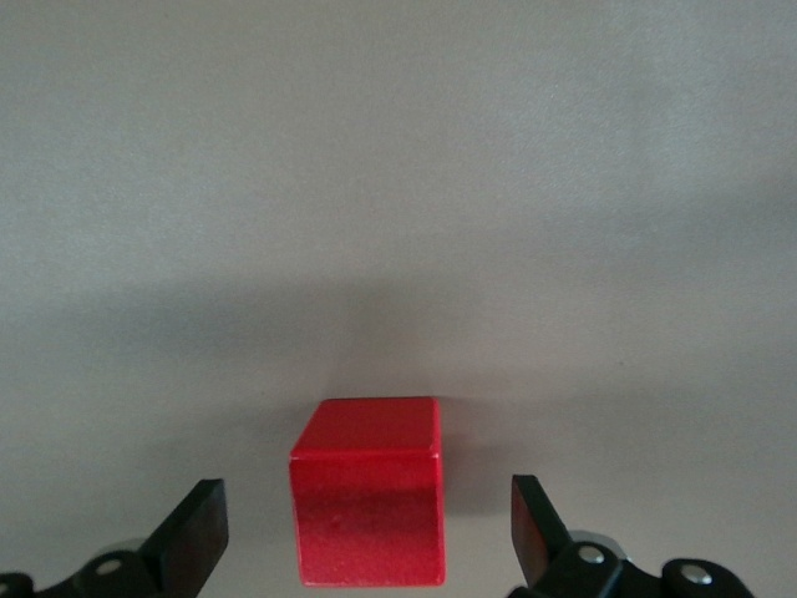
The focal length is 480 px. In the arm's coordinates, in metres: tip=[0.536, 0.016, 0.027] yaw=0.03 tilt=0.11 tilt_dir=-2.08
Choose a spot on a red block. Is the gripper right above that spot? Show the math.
Red block: pixel (366, 461)
Spot straight below the gripper: (372, 487)
Offset right in the picture ≈ -0.001 m
Offset up in the picture ≈ 0.014 m
Picture right, in the arm's axes = (cos(yaw), sin(yaw)) = (cos(0.03), sin(0.03)) = (1.000, 0.030)
Picture up, in the arm's axes = (-sin(yaw), cos(yaw)) = (-0.030, 1.000)
Move = offset right * picture right + offset up * picture up = -0.001 * (1.000, 0.030) + 0.014 * (-0.030, 1.000) = (-0.001, 0.014) m
Goal = tip + move = (0.536, 0.016) + (-0.001, 0.014) = (0.535, 0.030) m
Length of the move = sqrt((-0.001)^2 + 0.014^2) = 0.014 m
Lined up (within 0.02 m)? 0.014 < 0.02, so yes
